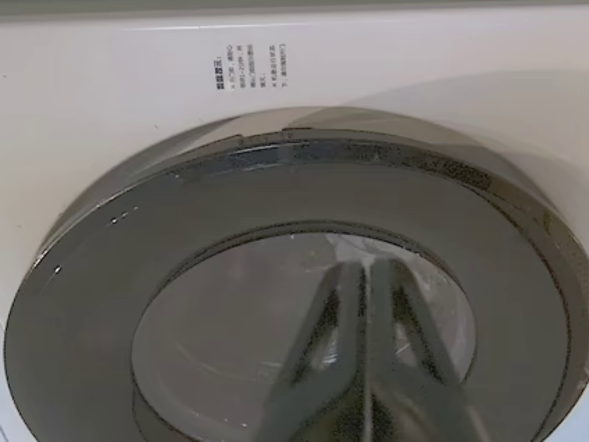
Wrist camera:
What's the range from the camera to the spot at pixel x=57, y=355?
[A] 145.1 centimetres [B] 88.8 centimetres [C] 54.3 centimetres
C
What's the range from the camera to the spot at pixel x=293, y=135?
[A] 41.5 centimetres [B] 24.7 centimetres [C] 14.6 centimetres
A
What's the range from the camera to the spot at pixel x=196, y=149?
[A] 77.9 centimetres [B] 258.2 centimetres [C] 42.8 centimetres [D] 141.8 centimetres
C
What's the range from the camera to the spot at pixel x=329, y=214?
[A] 402.4 centimetres [B] 94.2 centimetres [C] 45.6 centimetres [D] 194.7 centimetres
C
What's the range from the camera to the spot at pixel x=65, y=370?
[A] 79.6 centimetres [B] 55.6 centimetres
B
What's the range from the camera to the spot at pixel x=145, y=312?
[A] 29.6 centimetres [B] 16.2 centimetres [C] 98.3 centimetres [D] 53.9 centimetres
D
